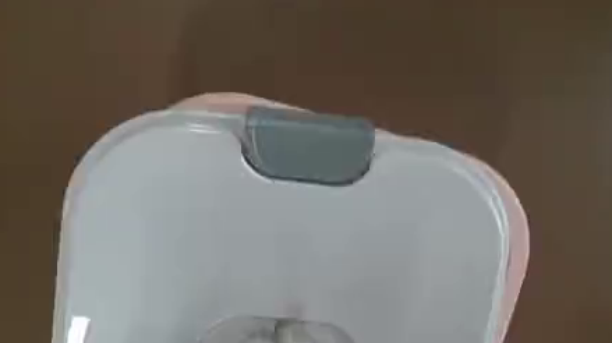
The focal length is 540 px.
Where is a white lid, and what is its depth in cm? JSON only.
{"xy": [223, 290], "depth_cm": 28.7}
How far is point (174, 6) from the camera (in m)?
0.406
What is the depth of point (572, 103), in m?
0.452
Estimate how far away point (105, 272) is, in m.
0.277
